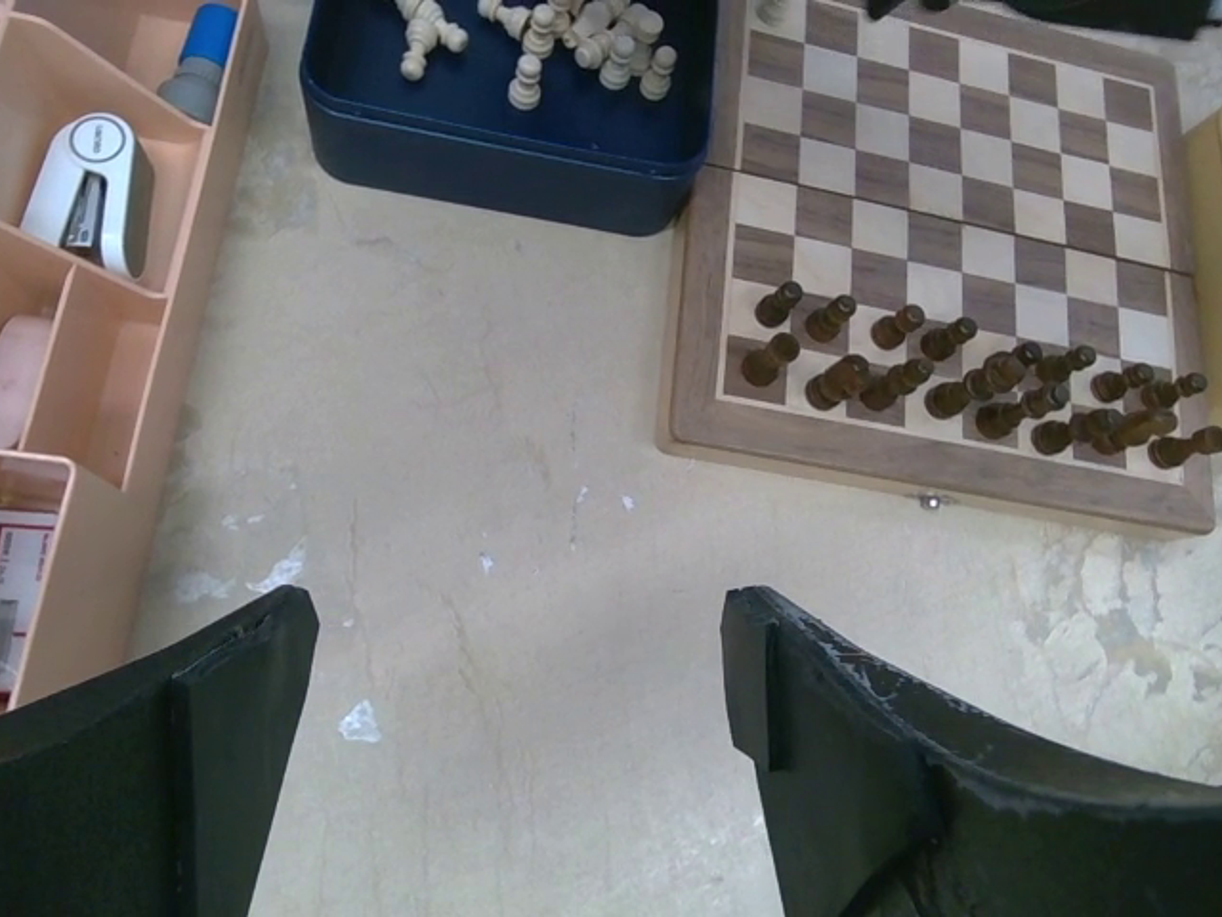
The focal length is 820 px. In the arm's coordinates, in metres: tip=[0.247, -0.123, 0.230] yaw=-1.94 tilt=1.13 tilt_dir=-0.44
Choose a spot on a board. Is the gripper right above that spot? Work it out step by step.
Board: pixel (787, 218)
Where the gripper would land: (468, 667)
Gap right in the image ≈ 0.147 m
Gap up in the image ≈ 0.217 m
Image right, in the arm's axes = (cos(yaw), sin(yaw)) = (cos(-1.94), sin(-1.94)) = (-0.361, -0.933)
Image up, in the arm's axes = (-sin(yaw), cos(yaw)) = (0.933, -0.361)
Move = gap right × image right + gap up × image up = 0.147 × (-0.361, -0.933) + 0.217 × (0.933, -0.361) = (0.149, -0.215) m
Target = tip + move = (0.247, -0.123) + (0.149, -0.215) = (0.396, -0.338) m
Distance to move = √(0.149² + (-0.215)²) = 0.262 m
Lined up (within 0.02 m)? 0.262 ≥ 0.02, so no
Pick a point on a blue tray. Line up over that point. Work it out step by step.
Blue tray: pixel (590, 161)
Where the gripper would land: (468, 667)
Gap right in the image ≈ 0.041 m
Gap up in the image ≈ 0.214 m
Image right, in the arm's axes = (cos(yaw), sin(yaw)) = (cos(-1.94), sin(-1.94)) = (-0.361, -0.933)
Image up, in the arm's axes = (-sin(yaw), cos(yaw)) = (0.933, -0.361)
Move = gap right × image right + gap up × image up = 0.041 × (-0.361, -0.933) + 0.214 × (0.933, -0.361) = (0.185, -0.116) m
Target = tip + move = (0.247, -0.123) + (0.185, -0.116) = (0.432, -0.239) m
Distance to move = √(0.185² + (-0.116)²) = 0.218 m
Lined up to begin with (within 0.02 m)? 0.218 ≥ 0.02, so no
